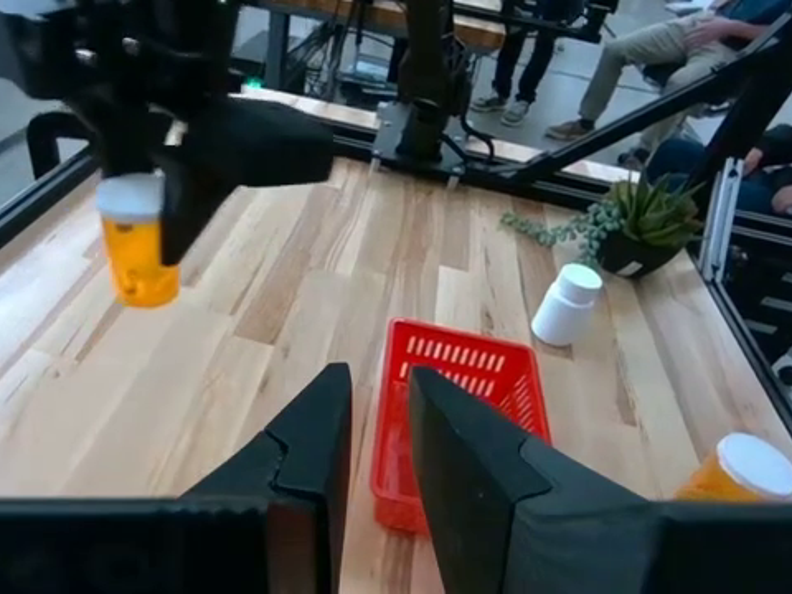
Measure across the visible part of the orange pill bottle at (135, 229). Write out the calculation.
True span ≈ 7.4 cm
Opposite edges: (127, 176), (147, 306)
Apparent span = √((147 − 127)² + (306 − 176)²) = 132 px
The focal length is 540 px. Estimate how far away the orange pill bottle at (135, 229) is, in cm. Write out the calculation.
Depth = focal length × true span / apparent span = 540 × 7.4 / 132 = 30.3 cm
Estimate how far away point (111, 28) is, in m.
0.208
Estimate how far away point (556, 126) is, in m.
3.090
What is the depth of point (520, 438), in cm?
7.4
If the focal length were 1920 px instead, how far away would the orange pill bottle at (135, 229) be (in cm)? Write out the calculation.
Depth = focal length × true span / apparent span = 1920 × 7.4 / 132 = 107.6 cm
